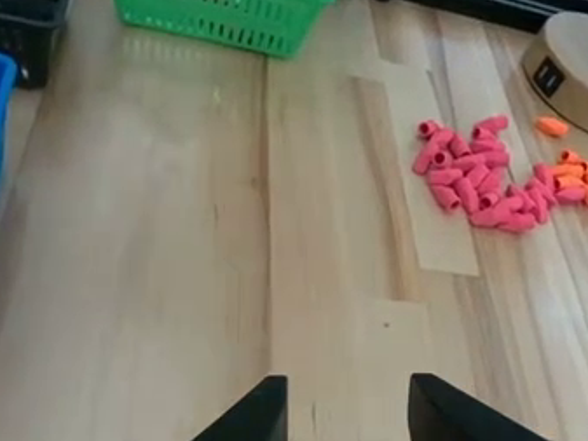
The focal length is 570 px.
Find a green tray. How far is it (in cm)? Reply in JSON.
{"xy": [245, 14], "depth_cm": 39.2}
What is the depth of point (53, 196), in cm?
29.8
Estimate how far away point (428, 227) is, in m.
0.36
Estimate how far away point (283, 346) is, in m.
0.29
